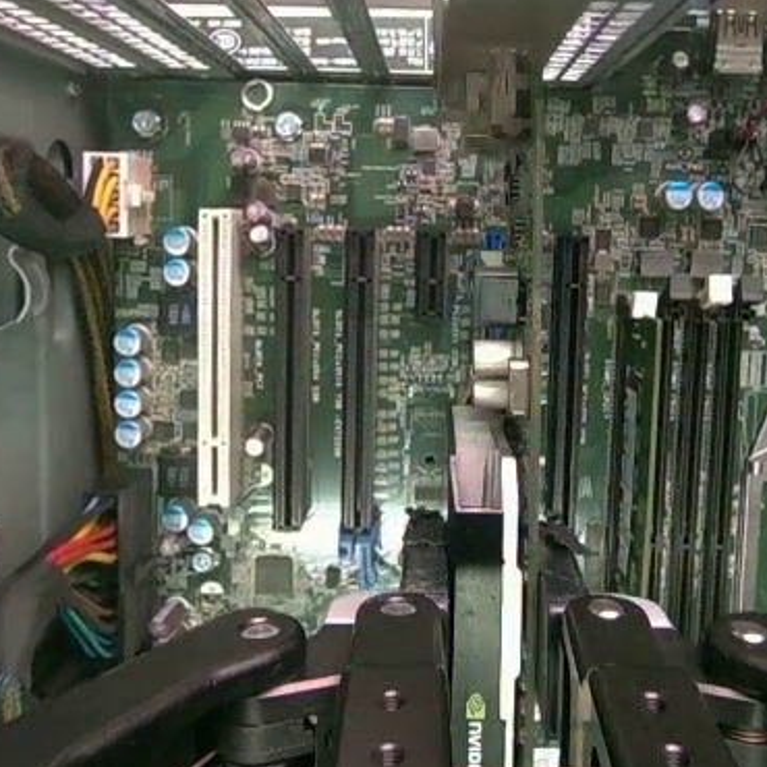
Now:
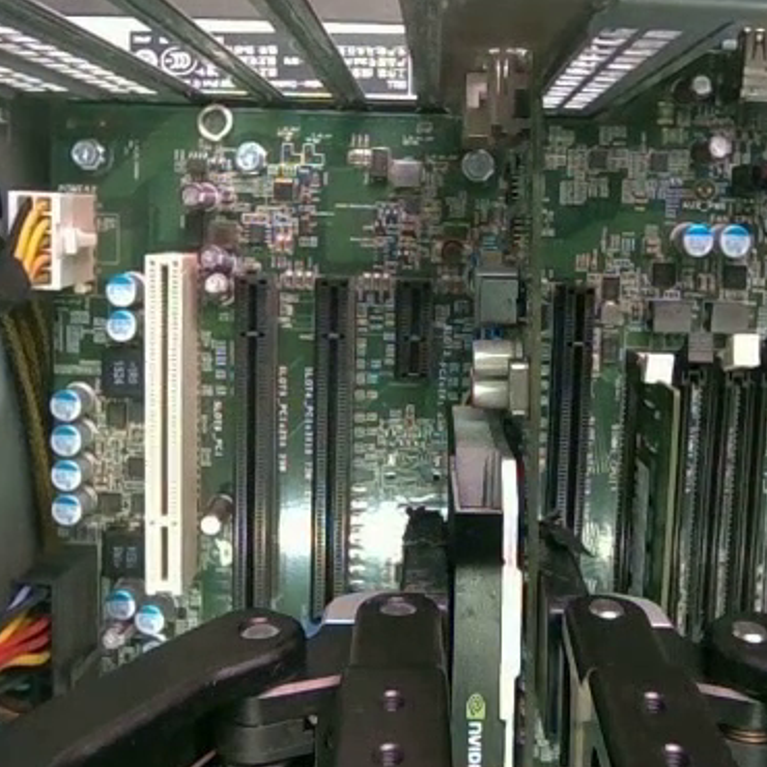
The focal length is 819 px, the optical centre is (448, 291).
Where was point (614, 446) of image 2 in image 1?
[607, 379]
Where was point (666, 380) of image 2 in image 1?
[651, 313]
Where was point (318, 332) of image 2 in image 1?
[348, 277]
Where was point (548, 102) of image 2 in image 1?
[547, 75]
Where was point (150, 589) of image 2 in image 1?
[202, 502]
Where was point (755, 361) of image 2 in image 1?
[729, 298]
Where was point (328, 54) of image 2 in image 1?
[365, 31]
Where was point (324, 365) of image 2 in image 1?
[353, 307]
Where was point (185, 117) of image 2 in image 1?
[230, 90]
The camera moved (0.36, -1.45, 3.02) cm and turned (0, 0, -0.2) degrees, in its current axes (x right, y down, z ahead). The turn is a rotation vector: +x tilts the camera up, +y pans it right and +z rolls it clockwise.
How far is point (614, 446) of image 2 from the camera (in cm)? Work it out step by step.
In image 1: (607, 379)
Lens distortion: small
With the camera's turn undone = (607, 379) rotated by (0, 0, 0.2) degrees = (607, 380)
Disparity in y = 380 - 446 = -66 px
Pixels from centre = 380 - 291 = 89 px
Depth = (focal length * move down - pixels from centre * move ahead) / disparity = (819 * (-1.45) - 89 * 3.02) / (-66) = (-1187.55 - 268.78) / (-66) = -1456.33 / (-66) = 22.1 cm
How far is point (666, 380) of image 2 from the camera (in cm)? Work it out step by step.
In image 1: (651, 313)
Lens distortion: small
With the camera's turn undone = (651, 313) rotated by (0, 0, 0.2) degrees = (651, 314)
Disparity in y = 314 - 380 = -66 px
Pixels from centre = 314 - 291 = 23 px
Depth = (focal length * move down - pixels from centre * move ahead) / disparity = (819 * (-1.45) - 23 * 3.02) / (-66) = (-1187.55 - 69.46) / (-66) = -1257.01 / (-66) = 19.0 cm
